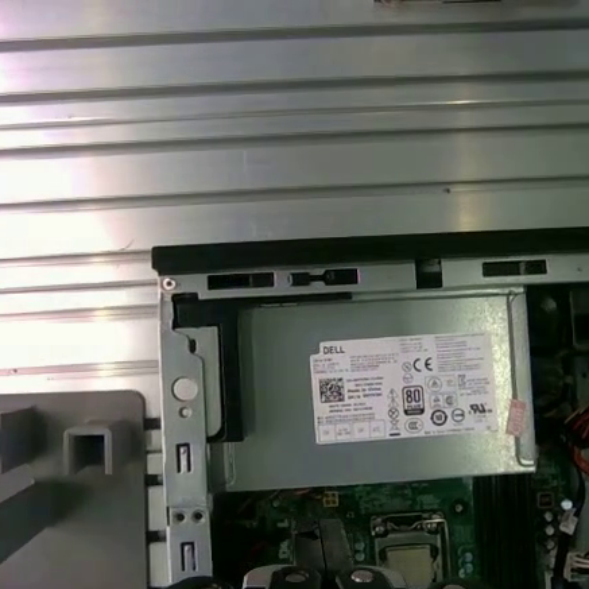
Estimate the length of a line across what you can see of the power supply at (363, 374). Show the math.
Real size ~ 8.2 cm
Endpoints: (358, 284), (369, 482)
Apparent size = sqrt((369 - 358)**2 + (482 - 284)**2) = 198 px
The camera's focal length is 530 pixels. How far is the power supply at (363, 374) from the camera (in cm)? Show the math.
Distance from the camera = focal length * real size / apparent size = 530 * 8.2 / 198 = 21.9 cm
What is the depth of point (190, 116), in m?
0.39
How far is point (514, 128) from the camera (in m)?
0.39
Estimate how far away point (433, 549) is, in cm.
35.5
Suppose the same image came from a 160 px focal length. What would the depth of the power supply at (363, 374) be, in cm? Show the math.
Distance from the camera = focal length * real size / apparent size = 160 * 8.2 / 198 = 6.6 cm
